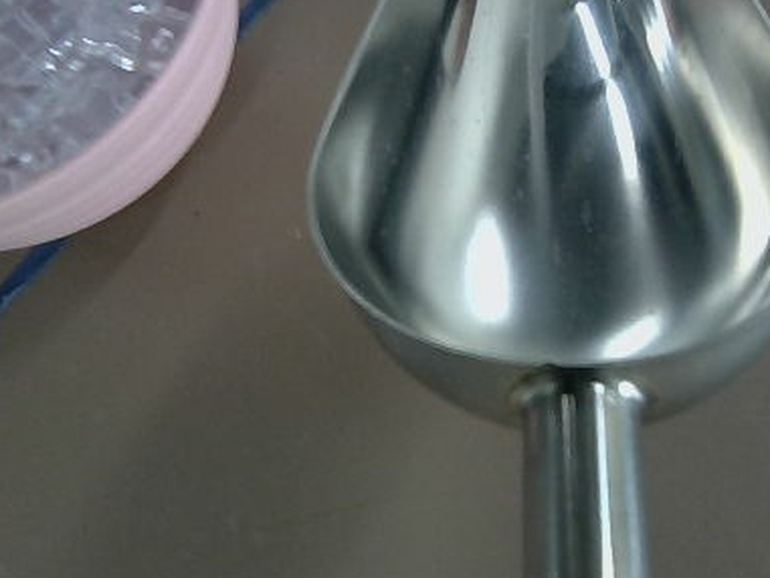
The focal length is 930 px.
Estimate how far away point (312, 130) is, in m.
0.39
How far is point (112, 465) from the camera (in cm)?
34.8
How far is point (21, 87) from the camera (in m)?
0.34
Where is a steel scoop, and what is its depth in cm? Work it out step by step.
Location: (574, 182)
Opposite edges: (313, 216), (742, 365)
Apparent span = √((742 - 313)² + (365 - 216)²) = 454 px
Physical span ≈ 9.9 cm
Depth = focal length × physical span / apparent span = 930 × 9.9 / 454 = 20.3 cm
